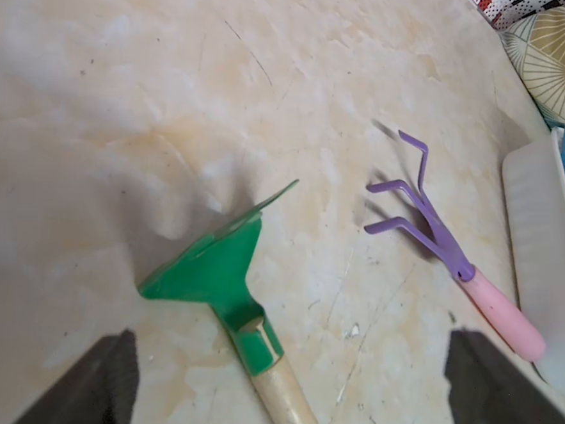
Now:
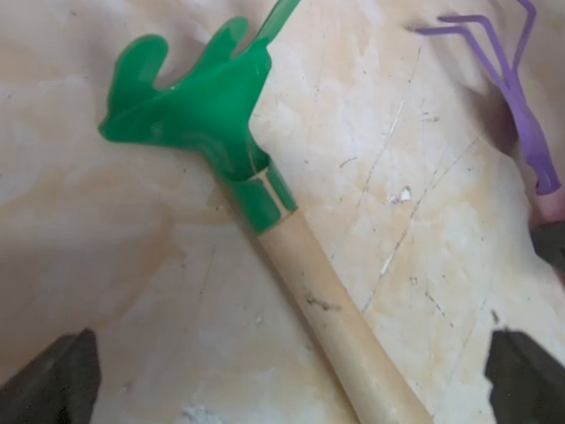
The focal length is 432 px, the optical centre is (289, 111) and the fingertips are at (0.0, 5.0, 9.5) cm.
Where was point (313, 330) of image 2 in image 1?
out of view
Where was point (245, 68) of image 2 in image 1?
[244, 233]
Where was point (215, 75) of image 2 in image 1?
[223, 242]
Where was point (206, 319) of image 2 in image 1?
out of view
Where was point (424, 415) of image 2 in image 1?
out of view
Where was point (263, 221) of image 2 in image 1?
[258, 365]
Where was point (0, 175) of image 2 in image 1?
[67, 332]
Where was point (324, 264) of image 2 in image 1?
[302, 399]
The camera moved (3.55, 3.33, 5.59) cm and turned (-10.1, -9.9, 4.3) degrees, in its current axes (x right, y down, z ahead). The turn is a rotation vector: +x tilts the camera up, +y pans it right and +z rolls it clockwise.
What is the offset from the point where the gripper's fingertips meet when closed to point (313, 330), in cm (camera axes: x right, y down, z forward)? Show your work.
Same point in image 1: out of view, so can't triangulate
Estimated depth ≈ 14.7 cm
Right of the camera ≈ 0.8 cm
Down from the camera ≈ 7.0 cm
From the fingertips = (right, down, depth) - fingertips = (0.8, 7.0, 14.7) - (0.0, 5.0, 9.5) = (0.8, 2.0, 5.2) cm
Between the fingers? no
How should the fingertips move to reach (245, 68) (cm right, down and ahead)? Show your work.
Same point in image 1: (244, 233)
Lens distortion: small, but non-square pixels can throw off triangulation
Estimated depth ≈ 16.6 cm
Right of the camera ≈ -1.7 cm
Down from the camera ≈ -1.5 cm
From the fingertips = (right, down, depth) - fingertips = (-1.7, -1.5, 16.6) - (0.0, 5.0, 9.5) = (-1.7, -6.5, 7.1) cm
Between the fingers? no
